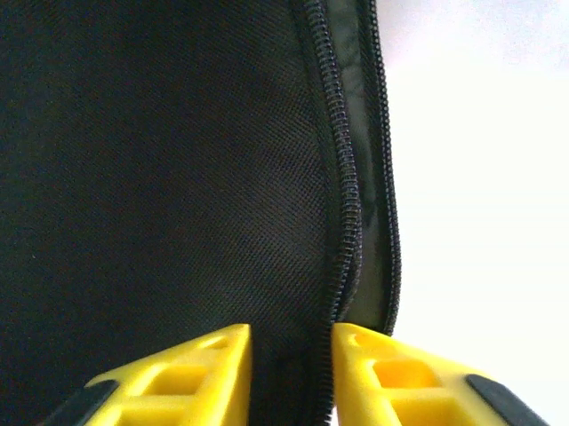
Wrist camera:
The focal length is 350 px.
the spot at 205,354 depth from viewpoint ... 7 centimetres
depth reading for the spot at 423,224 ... 19 centimetres
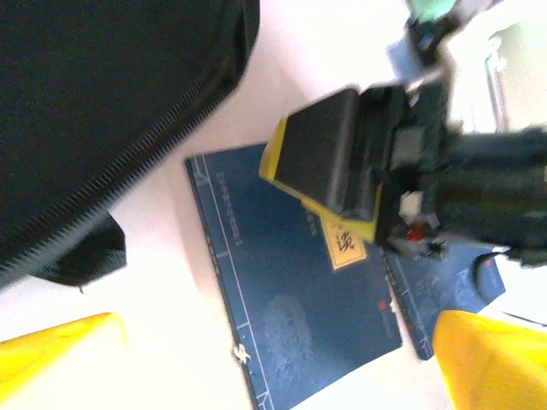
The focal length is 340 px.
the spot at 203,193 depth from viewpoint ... 22 centimetres
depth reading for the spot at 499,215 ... 14 centimetres
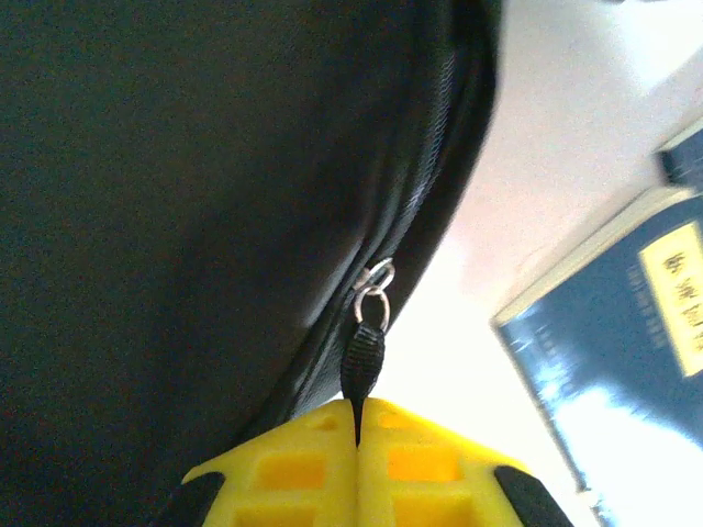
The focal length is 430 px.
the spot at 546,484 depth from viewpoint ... 24 centimetres
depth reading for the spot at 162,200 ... 16 centimetres
